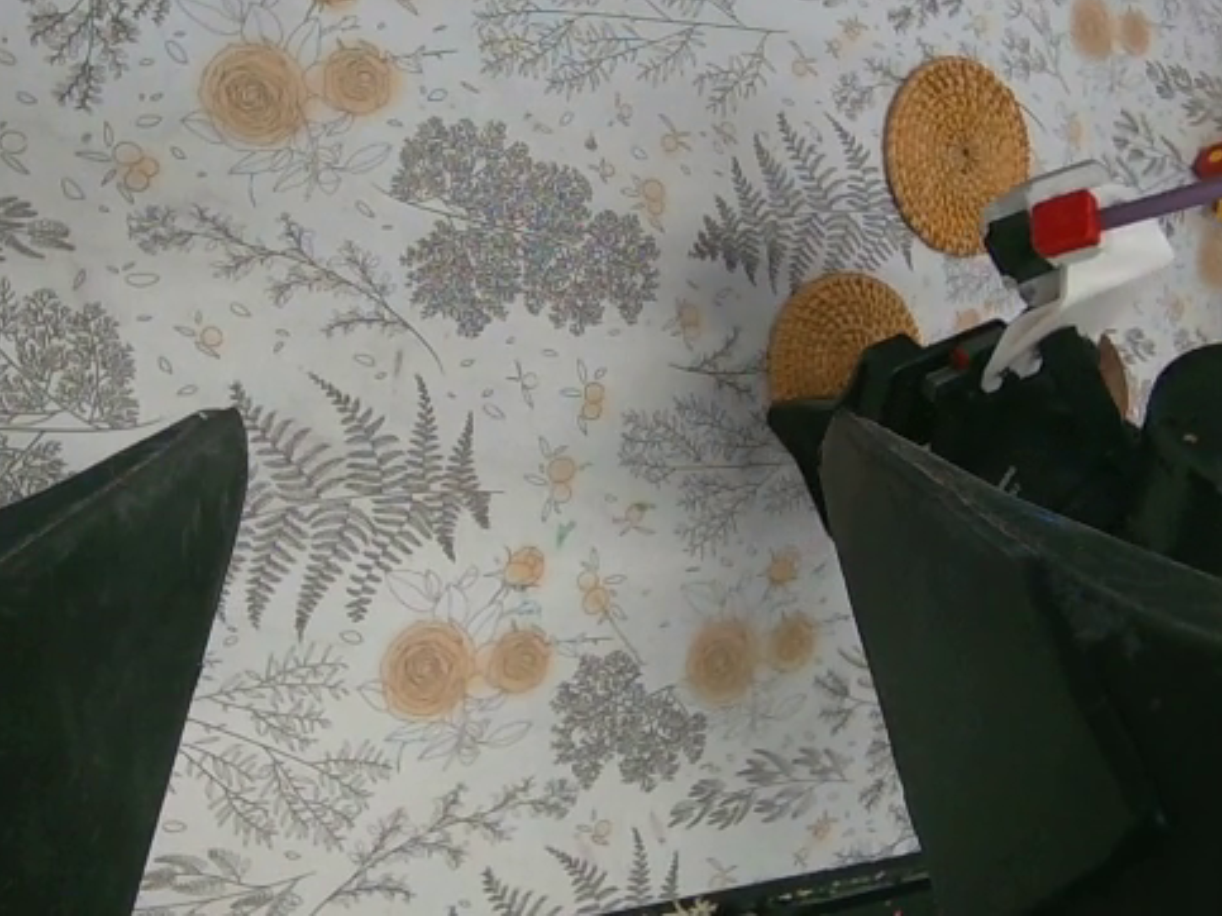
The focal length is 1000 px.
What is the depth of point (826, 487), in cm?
15.1
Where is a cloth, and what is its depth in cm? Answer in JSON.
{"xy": [342, 69], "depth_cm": 39.0}
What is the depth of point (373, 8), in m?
0.395
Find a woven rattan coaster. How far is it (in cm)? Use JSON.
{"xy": [955, 130], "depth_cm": 53.2}
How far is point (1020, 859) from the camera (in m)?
0.090
